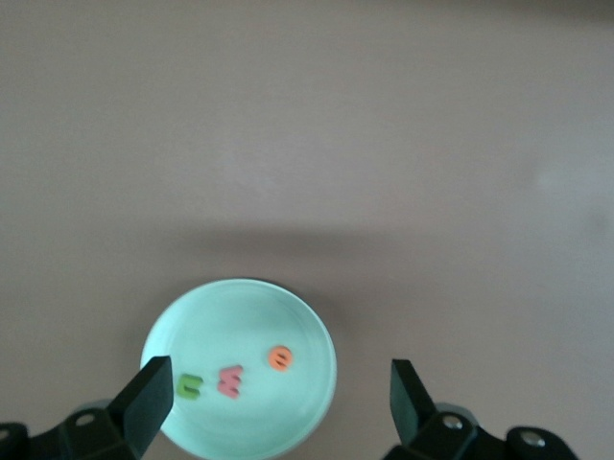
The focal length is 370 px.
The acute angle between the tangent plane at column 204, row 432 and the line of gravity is 62 degrees.
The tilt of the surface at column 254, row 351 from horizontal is 0 degrees.
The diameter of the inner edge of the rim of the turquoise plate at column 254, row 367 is 18.5 cm.
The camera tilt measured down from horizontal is 84 degrees.
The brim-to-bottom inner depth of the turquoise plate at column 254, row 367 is 2.2 cm.
